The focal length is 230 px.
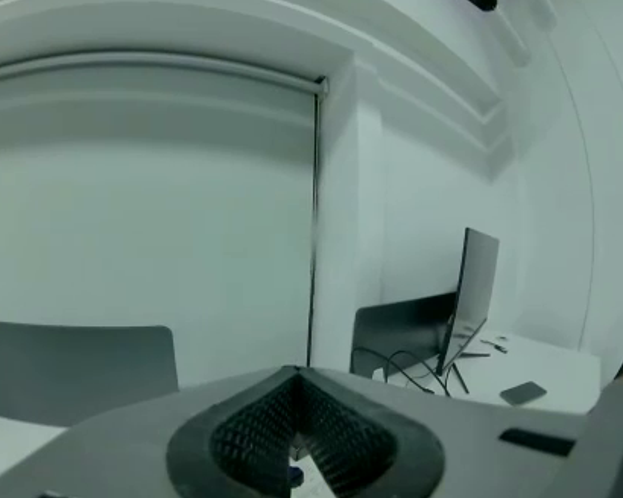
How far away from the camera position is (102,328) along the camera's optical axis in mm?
310

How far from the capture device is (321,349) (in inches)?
30.08

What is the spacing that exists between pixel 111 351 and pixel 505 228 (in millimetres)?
1651

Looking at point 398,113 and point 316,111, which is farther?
point 316,111

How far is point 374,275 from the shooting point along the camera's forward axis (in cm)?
65.2

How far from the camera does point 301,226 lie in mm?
789

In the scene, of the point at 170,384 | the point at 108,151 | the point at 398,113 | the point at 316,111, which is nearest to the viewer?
the point at 170,384

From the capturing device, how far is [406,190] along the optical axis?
0.763 m

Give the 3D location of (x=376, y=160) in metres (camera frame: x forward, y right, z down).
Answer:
(0.653, 0.194, -0.266)

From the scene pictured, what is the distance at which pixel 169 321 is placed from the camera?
598 mm

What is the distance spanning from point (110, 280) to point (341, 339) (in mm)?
712

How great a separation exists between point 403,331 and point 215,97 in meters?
0.957

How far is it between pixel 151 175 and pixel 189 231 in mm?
204

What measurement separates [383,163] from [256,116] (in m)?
0.447

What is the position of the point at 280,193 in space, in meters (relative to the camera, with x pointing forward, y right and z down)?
(0.749, -0.103, -0.187)

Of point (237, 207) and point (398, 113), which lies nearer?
point (237, 207)

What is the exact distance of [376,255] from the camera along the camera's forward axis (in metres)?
0.653

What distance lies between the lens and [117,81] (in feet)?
1.585

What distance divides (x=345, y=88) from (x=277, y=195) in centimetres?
43.0

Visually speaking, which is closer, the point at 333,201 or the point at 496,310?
the point at 333,201

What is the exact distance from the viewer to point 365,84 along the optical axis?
641 mm

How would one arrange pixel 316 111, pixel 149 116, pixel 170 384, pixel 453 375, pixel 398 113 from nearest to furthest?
1. pixel 170 384
2. pixel 149 116
3. pixel 453 375
4. pixel 398 113
5. pixel 316 111

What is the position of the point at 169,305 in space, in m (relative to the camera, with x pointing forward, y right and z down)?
(0.598, -0.422, 0.169)
